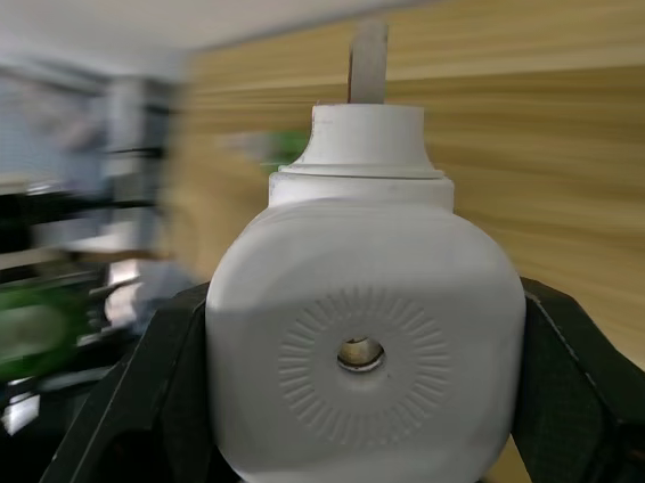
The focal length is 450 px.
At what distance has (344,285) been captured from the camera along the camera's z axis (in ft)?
0.237

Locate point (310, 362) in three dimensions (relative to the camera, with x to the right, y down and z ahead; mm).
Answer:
(-2, 20, 75)

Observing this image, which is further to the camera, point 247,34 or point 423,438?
point 247,34

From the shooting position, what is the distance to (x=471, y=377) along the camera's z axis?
7.6 cm

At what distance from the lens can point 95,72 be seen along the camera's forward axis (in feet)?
2.728

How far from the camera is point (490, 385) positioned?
0.076m

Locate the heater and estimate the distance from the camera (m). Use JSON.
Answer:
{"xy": [365, 352], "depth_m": 0.080}

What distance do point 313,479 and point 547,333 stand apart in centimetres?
4.7

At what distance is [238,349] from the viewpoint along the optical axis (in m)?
0.072

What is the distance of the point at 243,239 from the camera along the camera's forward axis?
0.075 m

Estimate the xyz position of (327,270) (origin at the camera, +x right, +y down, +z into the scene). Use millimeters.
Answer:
(1, 5, 72)

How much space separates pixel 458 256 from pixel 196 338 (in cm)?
4.6

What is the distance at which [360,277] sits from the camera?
0.072 meters

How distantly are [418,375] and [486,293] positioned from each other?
0.018 m

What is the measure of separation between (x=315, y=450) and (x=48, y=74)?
1090 mm

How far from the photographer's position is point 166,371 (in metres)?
0.062

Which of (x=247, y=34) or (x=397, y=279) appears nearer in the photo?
(x=397, y=279)
